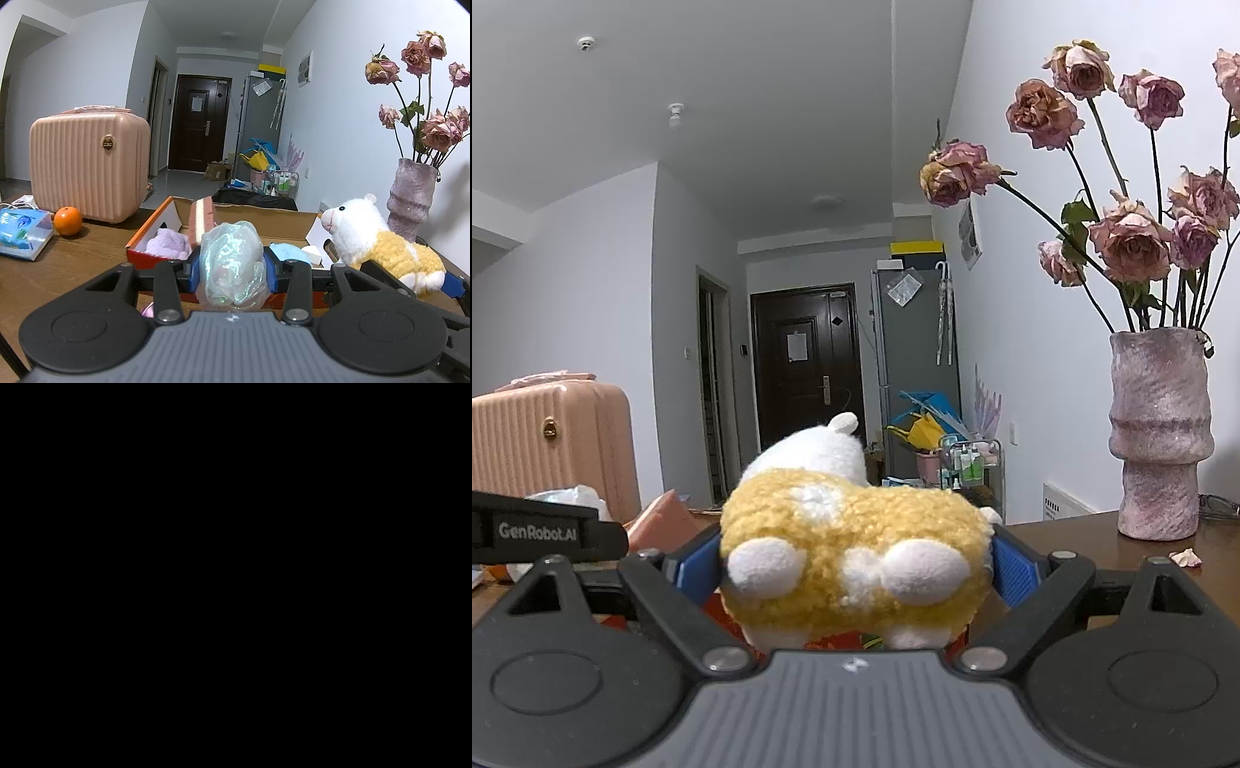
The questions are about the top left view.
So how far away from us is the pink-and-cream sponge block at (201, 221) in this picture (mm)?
about 273 millimetres
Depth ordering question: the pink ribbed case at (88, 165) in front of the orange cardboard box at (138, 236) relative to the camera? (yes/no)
no
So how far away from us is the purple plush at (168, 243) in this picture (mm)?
about 265 millimetres
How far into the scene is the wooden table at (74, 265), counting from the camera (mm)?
about 273 millimetres
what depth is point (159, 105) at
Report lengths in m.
about 3.589 metres
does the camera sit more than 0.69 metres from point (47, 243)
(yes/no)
no
